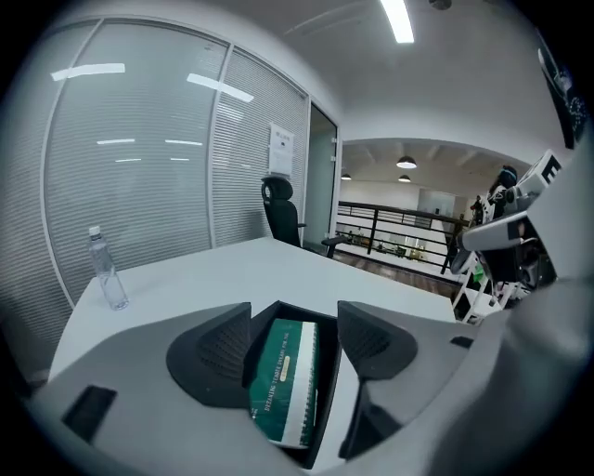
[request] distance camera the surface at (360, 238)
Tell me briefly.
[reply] Approximately 276.5 cm.
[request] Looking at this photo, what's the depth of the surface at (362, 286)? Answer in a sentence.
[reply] It's about 43.4 cm away.
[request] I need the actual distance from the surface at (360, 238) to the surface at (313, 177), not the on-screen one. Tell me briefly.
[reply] About 157.7 cm.
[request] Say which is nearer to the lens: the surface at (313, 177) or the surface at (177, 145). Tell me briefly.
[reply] The surface at (177, 145).
